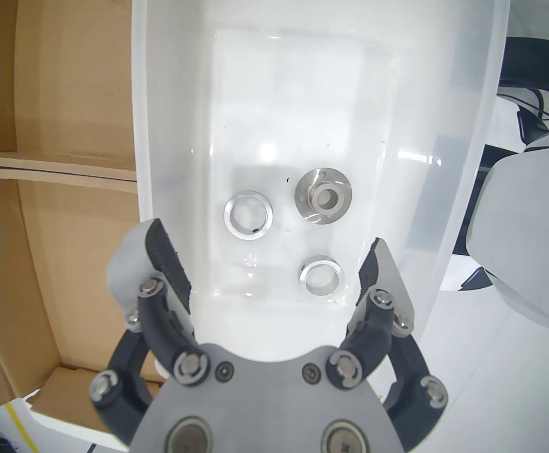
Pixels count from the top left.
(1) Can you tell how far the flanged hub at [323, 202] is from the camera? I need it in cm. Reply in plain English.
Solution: Relative to the camera, the flanged hub at [323, 202] sits at a depth of 19.3 centimeters.
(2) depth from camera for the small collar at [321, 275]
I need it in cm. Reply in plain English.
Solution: The small collar at [321, 275] has a depth from the camera of 23.0 centimeters.
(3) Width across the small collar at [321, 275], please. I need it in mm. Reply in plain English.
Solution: The physical width of the small collar at [321, 275] comes out to 48 millimeters.
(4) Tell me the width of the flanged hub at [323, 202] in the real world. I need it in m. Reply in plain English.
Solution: A grasp on the flanged hub at [323, 202] requires a jaw opening of about 0.054 meters.
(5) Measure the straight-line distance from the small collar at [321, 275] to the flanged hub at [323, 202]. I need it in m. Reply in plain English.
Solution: Between the small collar at [321, 275] and the flanged hub at [323, 202], the distance is 0.085 meters.
